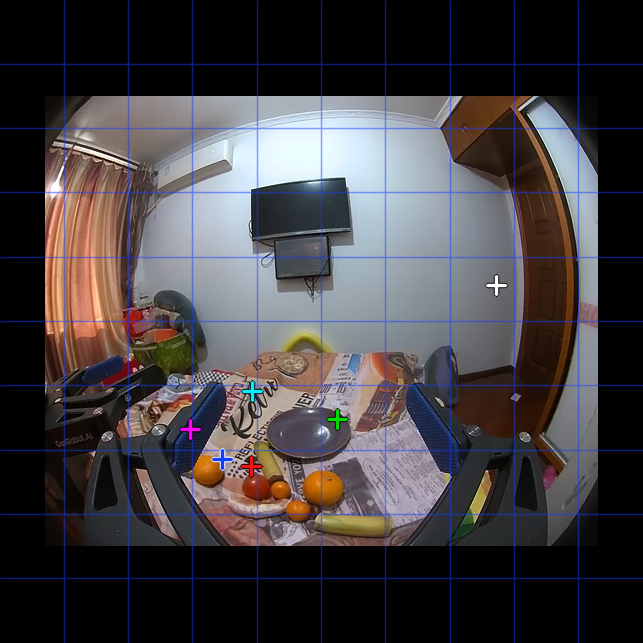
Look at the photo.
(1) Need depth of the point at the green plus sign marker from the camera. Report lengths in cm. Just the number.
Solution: 48.9
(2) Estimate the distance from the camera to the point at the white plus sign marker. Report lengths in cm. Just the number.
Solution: 137.2
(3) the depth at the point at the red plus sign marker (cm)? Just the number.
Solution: 34.7
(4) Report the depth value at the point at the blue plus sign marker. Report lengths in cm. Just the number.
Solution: 35.8
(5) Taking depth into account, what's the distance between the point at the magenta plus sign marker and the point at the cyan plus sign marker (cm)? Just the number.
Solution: 61.1
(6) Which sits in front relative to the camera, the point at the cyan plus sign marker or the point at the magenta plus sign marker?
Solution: point at the magenta plus sign marker
